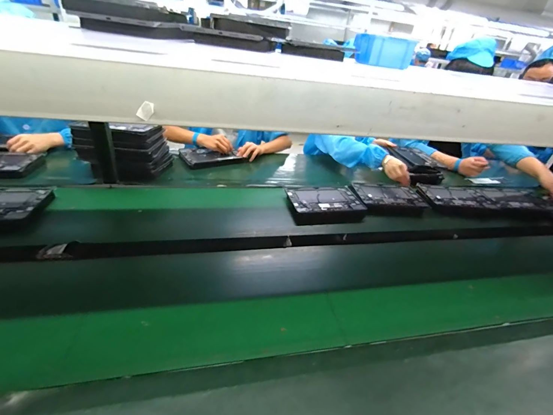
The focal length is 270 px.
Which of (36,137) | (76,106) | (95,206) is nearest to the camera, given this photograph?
(76,106)

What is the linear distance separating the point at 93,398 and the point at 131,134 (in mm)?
746

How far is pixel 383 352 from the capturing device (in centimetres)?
52.8

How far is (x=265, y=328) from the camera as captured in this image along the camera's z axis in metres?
0.539

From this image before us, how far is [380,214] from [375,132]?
2.392ft

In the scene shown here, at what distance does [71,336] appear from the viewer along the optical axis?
50.8 cm

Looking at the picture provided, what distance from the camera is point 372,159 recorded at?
111.1 cm

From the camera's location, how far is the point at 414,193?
1098 millimetres

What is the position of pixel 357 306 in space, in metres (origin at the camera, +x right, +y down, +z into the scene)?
(0.185, 0.226, 0.623)

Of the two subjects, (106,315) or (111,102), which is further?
(106,315)

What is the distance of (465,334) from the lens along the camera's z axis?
0.584 meters

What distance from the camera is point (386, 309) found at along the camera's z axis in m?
0.622

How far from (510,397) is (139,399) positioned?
62.4 centimetres

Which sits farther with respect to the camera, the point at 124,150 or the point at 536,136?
the point at 124,150

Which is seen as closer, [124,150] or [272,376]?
[272,376]

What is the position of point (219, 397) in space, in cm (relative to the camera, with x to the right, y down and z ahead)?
(-9.0, 30.0, 43.1)

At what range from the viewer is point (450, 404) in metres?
0.461

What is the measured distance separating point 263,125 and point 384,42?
565 millimetres

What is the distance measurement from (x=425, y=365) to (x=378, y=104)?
19.47 inches

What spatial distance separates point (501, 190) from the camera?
120.6 centimetres

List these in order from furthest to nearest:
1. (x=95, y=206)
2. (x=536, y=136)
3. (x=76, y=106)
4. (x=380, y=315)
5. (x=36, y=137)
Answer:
(x=36, y=137)
(x=95, y=206)
(x=380, y=315)
(x=536, y=136)
(x=76, y=106)

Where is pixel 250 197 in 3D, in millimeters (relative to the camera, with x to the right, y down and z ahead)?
(-95, -36, 989)

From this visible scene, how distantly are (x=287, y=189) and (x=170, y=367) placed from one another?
679 millimetres
